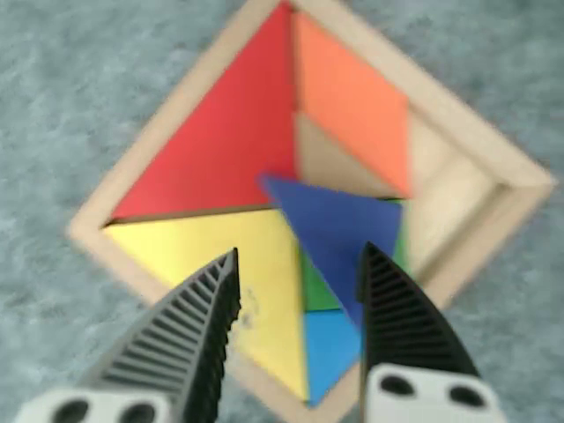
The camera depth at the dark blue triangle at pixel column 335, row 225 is 133 millimeters.
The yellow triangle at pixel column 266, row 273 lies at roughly 139 millimeters from the camera.
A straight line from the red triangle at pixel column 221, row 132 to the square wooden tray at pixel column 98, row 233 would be 57 millimeters long.
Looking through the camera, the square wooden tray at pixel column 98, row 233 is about 142 millimeters away.
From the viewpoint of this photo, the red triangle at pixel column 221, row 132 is 137 millimeters away.
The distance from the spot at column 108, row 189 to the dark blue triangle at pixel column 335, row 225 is 81 millimeters.
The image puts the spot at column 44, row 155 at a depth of 151 millimeters.
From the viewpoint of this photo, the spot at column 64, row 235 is 152 millimeters away.
